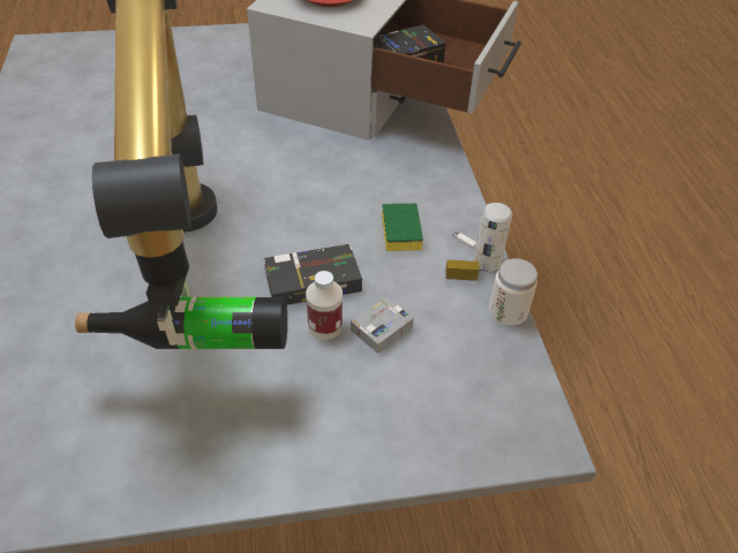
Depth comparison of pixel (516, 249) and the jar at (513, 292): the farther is pixel (516, 249).
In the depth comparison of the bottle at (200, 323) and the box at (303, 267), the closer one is the bottle.
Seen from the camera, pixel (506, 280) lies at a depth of 1.19 m.
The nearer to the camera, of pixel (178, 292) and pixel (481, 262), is pixel (178, 292).
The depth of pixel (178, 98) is 1.24 m.
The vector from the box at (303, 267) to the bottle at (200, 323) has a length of 0.33 m.
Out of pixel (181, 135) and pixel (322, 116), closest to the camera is pixel (181, 135).
